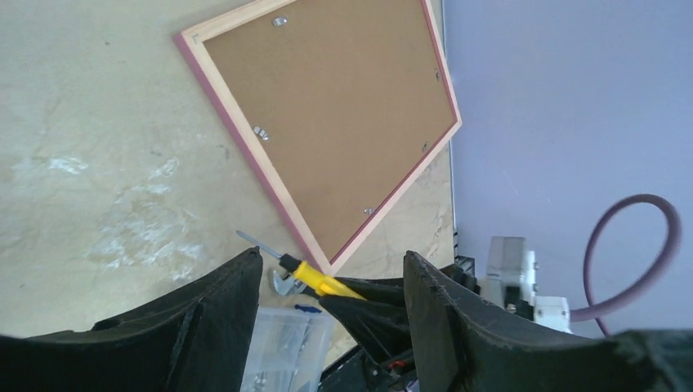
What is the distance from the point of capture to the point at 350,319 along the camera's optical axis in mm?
308

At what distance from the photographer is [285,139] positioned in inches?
16.54

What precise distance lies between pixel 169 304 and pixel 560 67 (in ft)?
2.360

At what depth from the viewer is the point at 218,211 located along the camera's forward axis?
1.247 feet

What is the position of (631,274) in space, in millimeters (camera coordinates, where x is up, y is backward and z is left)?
(-135, -618, -498)

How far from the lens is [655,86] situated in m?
0.536

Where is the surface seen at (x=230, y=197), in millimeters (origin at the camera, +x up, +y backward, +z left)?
(2, -389, 134)

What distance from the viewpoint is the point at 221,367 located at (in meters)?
0.100

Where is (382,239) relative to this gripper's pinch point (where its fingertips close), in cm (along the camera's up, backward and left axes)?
(-4.3, -43.8, -5.8)

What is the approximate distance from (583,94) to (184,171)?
0.639 metres

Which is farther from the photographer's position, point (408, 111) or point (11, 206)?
point (408, 111)

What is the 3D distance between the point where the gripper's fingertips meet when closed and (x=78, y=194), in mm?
265

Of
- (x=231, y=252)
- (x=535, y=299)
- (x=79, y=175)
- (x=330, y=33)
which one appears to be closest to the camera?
(x=535, y=299)

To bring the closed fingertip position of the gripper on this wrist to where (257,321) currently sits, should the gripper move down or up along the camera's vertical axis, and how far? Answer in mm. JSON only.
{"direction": "down", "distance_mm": 107}

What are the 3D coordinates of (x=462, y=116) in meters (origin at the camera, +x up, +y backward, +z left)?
(0.180, -0.761, -0.239)

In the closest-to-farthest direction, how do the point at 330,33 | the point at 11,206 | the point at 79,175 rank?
the point at 11,206 < the point at 79,175 < the point at 330,33

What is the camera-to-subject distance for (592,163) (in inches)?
24.28

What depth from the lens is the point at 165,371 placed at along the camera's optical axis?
6.9 cm

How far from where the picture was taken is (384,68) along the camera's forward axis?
53.9cm

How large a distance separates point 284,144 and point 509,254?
282mm

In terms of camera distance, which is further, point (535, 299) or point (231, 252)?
point (231, 252)

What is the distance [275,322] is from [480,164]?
557 mm

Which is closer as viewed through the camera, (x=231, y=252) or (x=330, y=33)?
(x=231, y=252)

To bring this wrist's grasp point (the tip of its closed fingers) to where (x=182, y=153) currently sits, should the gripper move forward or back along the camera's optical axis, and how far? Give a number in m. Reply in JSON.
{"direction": "forward", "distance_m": 0.200}

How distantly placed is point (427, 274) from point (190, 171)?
31.3 cm

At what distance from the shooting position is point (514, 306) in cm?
22.1

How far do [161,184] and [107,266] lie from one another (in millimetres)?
86
